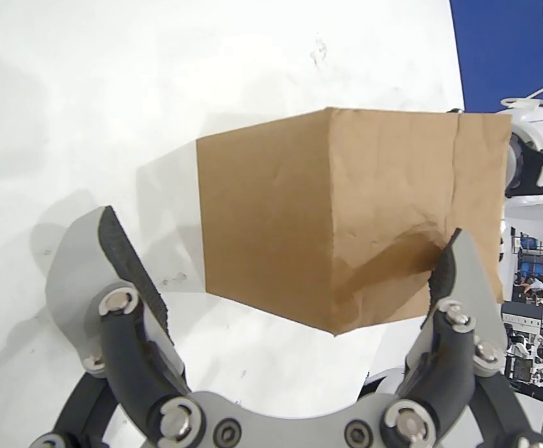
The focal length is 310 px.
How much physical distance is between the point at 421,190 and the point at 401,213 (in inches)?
0.53

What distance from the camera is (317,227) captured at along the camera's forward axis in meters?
0.106

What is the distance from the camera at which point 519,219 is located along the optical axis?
1.080 feet

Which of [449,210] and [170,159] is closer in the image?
[449,210]

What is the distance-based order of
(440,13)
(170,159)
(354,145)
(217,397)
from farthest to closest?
(440,13) > (170,159) > (354,145) > (217,397)

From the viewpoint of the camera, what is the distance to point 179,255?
155 mm

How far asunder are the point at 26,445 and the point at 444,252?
0.553 feet

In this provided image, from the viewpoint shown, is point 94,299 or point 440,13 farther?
point 440,13

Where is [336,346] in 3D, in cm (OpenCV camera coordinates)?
(5.6, 10.7, 26.7)

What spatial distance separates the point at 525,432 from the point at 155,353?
0.089 meters

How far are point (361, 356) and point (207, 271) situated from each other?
0.705ft

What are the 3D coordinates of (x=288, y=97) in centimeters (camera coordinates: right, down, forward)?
(1.1, -8.4, 20.4)

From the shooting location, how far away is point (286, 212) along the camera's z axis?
116mm

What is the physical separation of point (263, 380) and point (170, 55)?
196mm

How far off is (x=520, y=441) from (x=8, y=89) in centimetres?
17.7

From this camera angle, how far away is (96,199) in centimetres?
12.6

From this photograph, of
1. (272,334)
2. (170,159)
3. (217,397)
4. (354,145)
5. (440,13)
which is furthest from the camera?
(440,13)

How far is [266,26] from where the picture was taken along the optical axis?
0.611 feet

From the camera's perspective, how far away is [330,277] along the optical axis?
0.105 meters

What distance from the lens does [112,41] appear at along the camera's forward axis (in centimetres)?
12.6

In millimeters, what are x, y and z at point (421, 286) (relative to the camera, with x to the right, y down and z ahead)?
(62, 26, 123)

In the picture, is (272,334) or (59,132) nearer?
(59,132)

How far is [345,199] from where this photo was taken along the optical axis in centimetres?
10.3
